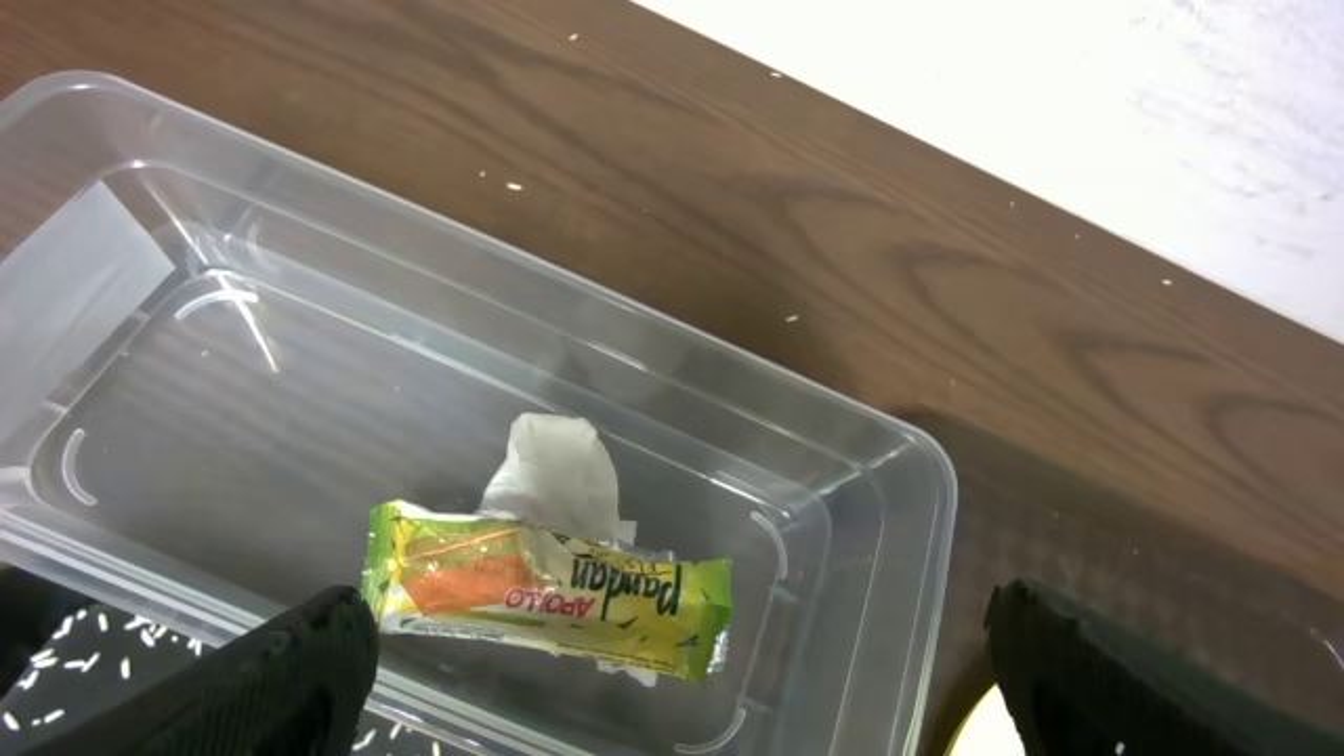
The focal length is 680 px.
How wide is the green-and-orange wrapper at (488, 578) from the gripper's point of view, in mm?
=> 39
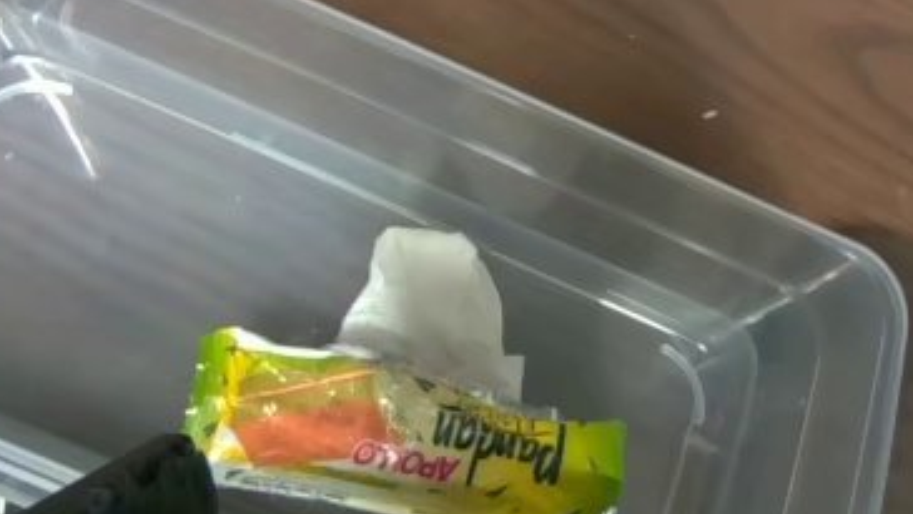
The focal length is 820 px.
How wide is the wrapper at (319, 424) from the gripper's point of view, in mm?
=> 41
